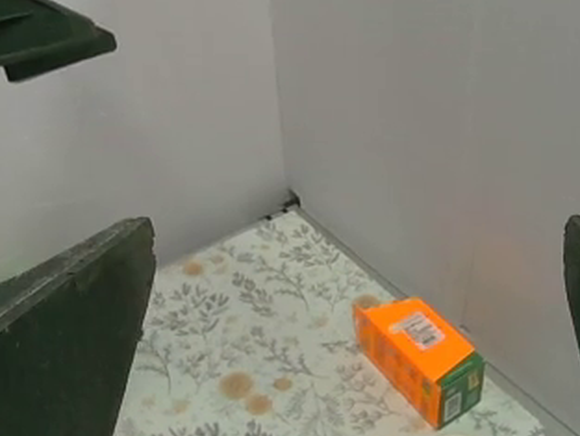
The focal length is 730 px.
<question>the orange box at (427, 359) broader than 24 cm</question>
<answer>No.</answer>
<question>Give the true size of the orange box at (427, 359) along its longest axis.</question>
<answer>15.6 cm, roughly.</answer>
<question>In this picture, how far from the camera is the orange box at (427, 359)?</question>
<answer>The depth is 80.1 cm.</answer>
